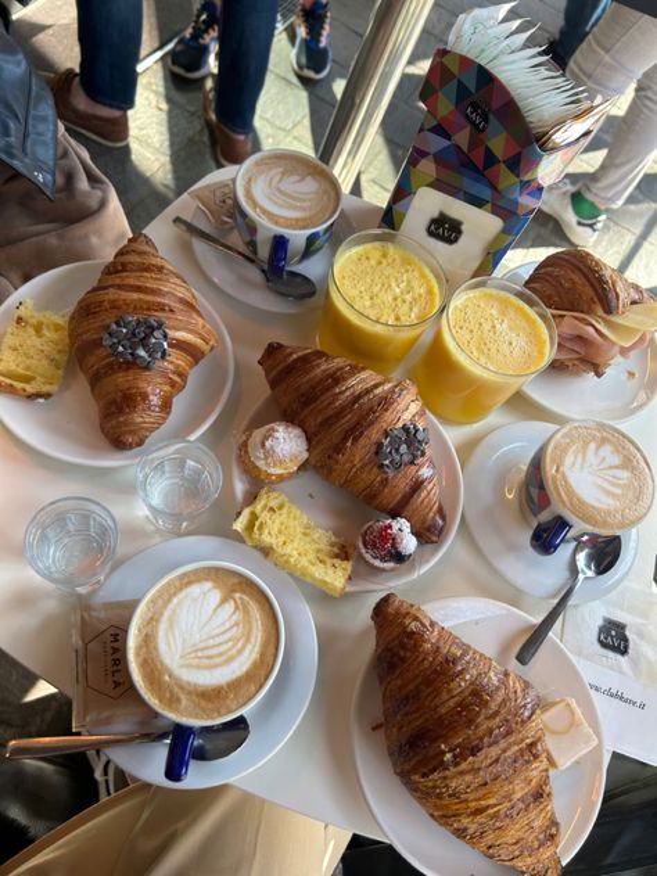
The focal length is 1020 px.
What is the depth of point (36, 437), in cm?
65.7
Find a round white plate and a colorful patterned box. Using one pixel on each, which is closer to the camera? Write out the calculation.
Round white plate: pixel (282, 688), depth: about 60.1 cm
Colorful patterned box: pixel (476, 160), depth: about 69.3 cm
Comparison: 60.1 < 69.3
Answer: round white plate
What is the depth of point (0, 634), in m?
0.603
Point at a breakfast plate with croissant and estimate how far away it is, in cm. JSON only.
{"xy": [344, 473], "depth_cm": 66.4}
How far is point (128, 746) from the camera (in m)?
0.569
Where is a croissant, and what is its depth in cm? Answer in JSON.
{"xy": [466, 740], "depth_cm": 57.4}
